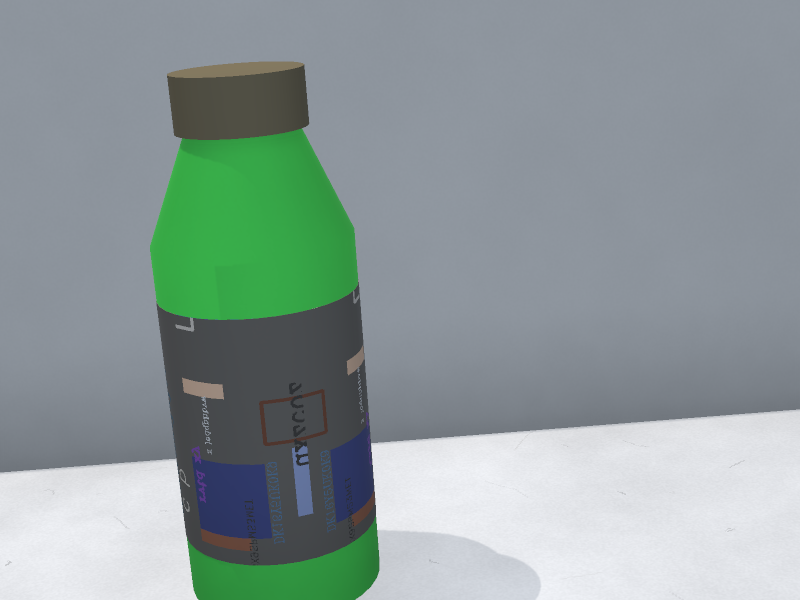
If I'm looking through this camera, how far away is the bottle @ [263, 345] (centimetres)? -> 25.3 cm
ok so point [350, 565] and point [1, 131], which one is further away from the camera in this shot -> Point [1, 131]
What's the straight distance from the bottle @ [263, 345] over to point [317, 122] (centimetres)? -> 11.4 cm
how far is it point [351, 194] to point [1, 131]
Report lengths in centimetres. -> 10.4 cm
Is point [255, 129] nearer to the point the photo was taken from than point [775, 2]? Answer yes or no. -> Yes
Which has more distance from the camera: point [351, 194] or point [294, 73]? -> Point [351, 194]
